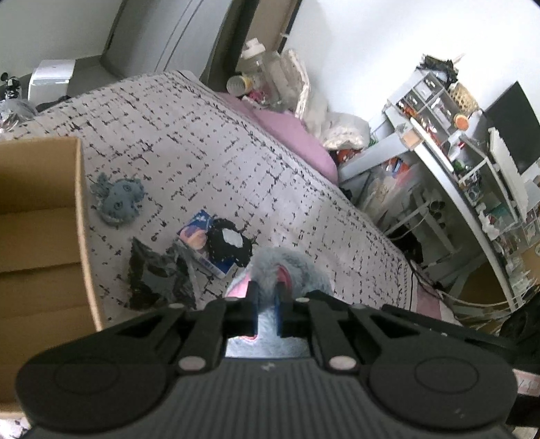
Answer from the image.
Report the depth value at pixel x=293, y=152. In inches, please.
Answer:
23.3in.
From where the camera sits, does the patterned bedspread @ x=209, y=142 lie nearer than the small blue-grey plush @ x=119, y=200?
Answer:
No.
So how far away from us is the pink pillow @ x=291, y=135 in this picture? In inches, please.
Answer:
23.9in.
Distance of pixel x=131, y=116 from the lens? In inches, please.
Answer:
13.4in.
